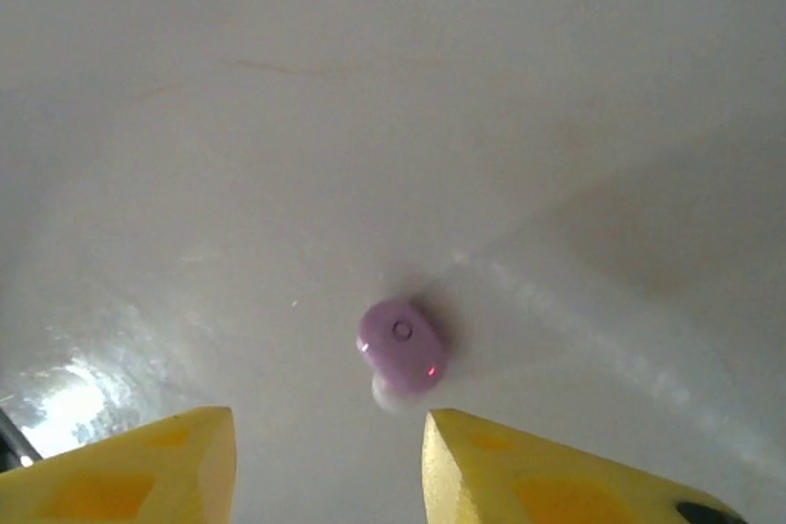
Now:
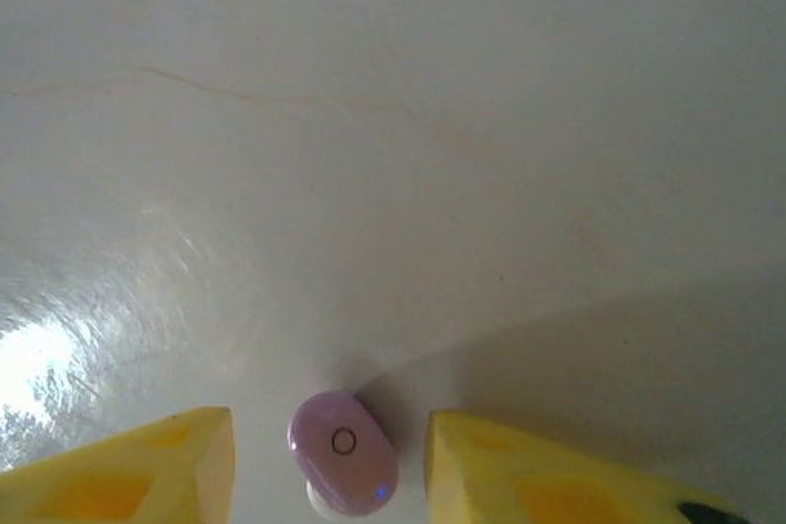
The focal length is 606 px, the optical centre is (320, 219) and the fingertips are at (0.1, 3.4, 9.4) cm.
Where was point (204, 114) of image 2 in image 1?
[282, 91]
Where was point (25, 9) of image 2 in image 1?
[135, 34]
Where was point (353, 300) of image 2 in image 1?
[403, 220]
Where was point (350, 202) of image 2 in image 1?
[398, 141]
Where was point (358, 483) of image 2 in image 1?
[415, 364]
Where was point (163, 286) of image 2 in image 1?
[248, 239]
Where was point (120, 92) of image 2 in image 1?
[213, 86]
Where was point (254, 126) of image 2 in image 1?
[322, 94]
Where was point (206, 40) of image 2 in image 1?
[284, 33]
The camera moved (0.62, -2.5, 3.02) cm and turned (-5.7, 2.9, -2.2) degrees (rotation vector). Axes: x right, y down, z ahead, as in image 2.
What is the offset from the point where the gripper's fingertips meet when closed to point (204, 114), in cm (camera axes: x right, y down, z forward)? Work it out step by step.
Same point in image 1: (282, 91)
Lens distortion: small
Without the rotation = (282, 91) rotated by (5.7, -2.9, 2.2) degrees = (256, 24)
Shift in y = 24 - 114 = -90 px
Pixels from centre = 24 - 219 = -195 px
Depth = (focal length * move down - pixels from centre * move ahead) / shift = (606 * (-2.5) - (-195) * 3.02) / (-90) = (-1515 - (-588.9)) / (-90) = -926.1 / (-90) = 10.3 cm
Right of the camera = (x - centre x) * depth / focal length = (204 - 320) * 10.3 / 606 = -2.0 cm
Down from the camera = (y - centre y) * depth / focal length = (114 - 219) * 10.3 / 606 = -1.8 cm
From the fingertips = (right, down, depth) - fingertips = (-2.0, -1.8, 10.3) - (0.1, 3.4, 9.4) = (-2.1, -5.2, 0.9) cm
Between the fingers? no
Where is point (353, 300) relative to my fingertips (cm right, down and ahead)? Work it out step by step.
Same point in image 1: (403, 220)
Lens distortion: small
Without the rotation = (403, 220) rotated by (5.7, -2.9, 2.2) degrees = (373, 162)
Shift in y = 162 - 300 = -138 px
Pixels from centre = 162 - 219 = -57 px
Depth = (focal length * move down - pixels from centre * move ahead) / shift = (606 * (-2.5) - (-57) * 3.02) / (-138) = (-1515 - (-172.14)) / (-138) = -1342.86 / (-138) = 9.7 cm
Right of the camera = (x - centre x) * depth / focal length = (353 - 320) * 9.7 / 606 = 0.5 cm
Down from the camera = (y - centre y) * depth / focal length = (300 - 219) * 9.7 / 606 = 1.3 cm
From the fingertips = (right, down, depth) - fingertips = (0.5, 1.3, 9.7) - (0.1, 3.4, 9.4) = (0.4, -2.1, 0.3) cm
Between the fingers? maybe
